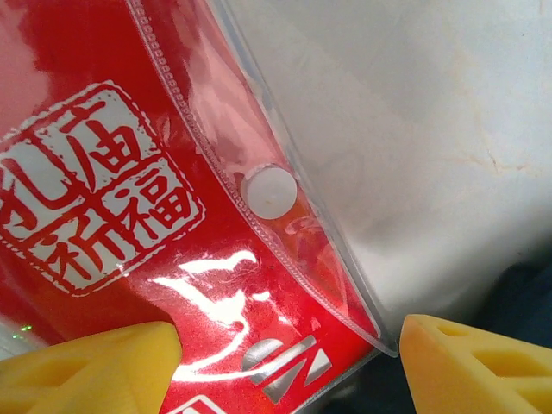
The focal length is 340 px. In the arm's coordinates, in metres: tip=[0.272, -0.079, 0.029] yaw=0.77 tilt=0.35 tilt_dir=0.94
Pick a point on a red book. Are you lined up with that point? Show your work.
Red book: pixel (103, 172)
Going straight down, the gripper lands at: (273, 312)
Error right in the picture ~ -0.037 m
Error up in the picture ~ 0.047 m
Picture right, in the arm's axes = (cos(yaw), sin(yaw)) = (cos(0.77), sin(0.77)) = (0.718, 0.696)
Picture up, in the arm's axes = (-sin(yaw), cos(yaw)) = (-0.696, 0.718)
Move = error right * picture right + error up * picture up = -0.037 * (0.718, 0.696) + 0.047 * (-0.696, 0.718) = (-0.059, 0.008) m
New position = tip + move = (0.272, -0.079) + (-0.059, 0.008) = (0.213, -0.071) m
Length of the move = sqrt((-0.059)**2 + 0.008**2) = 0.060 m
Lined up (within 0.02 m)? 0.060 >= 0.02, so no
